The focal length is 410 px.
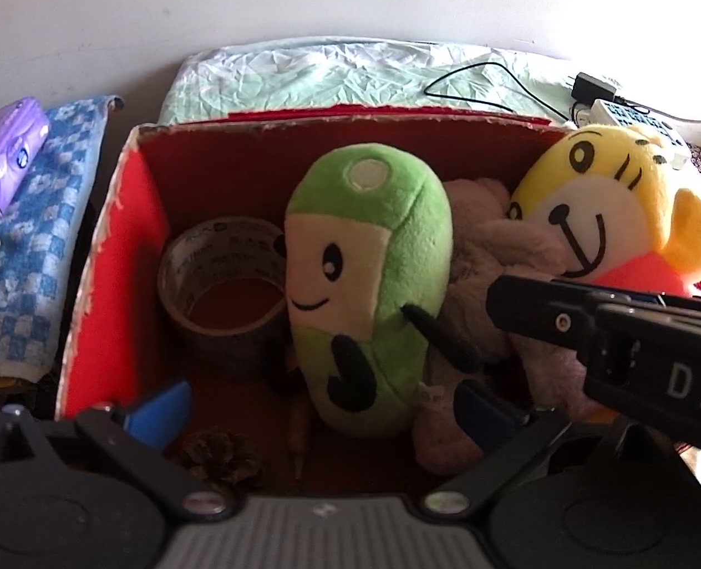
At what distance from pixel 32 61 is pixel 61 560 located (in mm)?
698

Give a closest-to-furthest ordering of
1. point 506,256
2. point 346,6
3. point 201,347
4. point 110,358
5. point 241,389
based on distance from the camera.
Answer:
point 110,358 → point 506,256 → point 201,347 → point 241,389 → point 346,6

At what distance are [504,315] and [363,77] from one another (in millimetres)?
443

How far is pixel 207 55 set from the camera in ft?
1.579

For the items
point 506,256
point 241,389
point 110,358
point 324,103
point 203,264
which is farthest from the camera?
point 324,103

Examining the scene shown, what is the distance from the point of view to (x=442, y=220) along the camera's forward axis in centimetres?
15.5

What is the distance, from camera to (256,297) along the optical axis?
266mm

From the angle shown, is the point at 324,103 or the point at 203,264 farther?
the point at 324,103

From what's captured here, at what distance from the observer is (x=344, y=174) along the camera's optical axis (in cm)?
15.6

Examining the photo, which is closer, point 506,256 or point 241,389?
point 506,256

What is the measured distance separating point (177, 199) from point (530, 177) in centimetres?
19.9

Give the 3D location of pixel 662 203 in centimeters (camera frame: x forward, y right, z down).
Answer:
(14.7, 14.4, -3.7)

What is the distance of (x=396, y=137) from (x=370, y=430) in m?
0.143

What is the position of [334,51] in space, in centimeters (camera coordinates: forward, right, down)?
(49.4, -1.8, -31.5)

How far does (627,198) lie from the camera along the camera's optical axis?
0.157 m

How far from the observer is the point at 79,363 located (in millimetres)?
112

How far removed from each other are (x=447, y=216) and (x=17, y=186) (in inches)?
17.69

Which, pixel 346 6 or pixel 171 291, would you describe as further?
pixel 346 6

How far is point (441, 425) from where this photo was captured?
0.533 feet

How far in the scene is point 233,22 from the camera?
18.77 inches

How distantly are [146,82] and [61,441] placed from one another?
613mm

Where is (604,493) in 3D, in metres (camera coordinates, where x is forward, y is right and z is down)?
(0.058, 0.047, 0.038)

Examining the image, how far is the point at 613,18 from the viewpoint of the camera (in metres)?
0.511
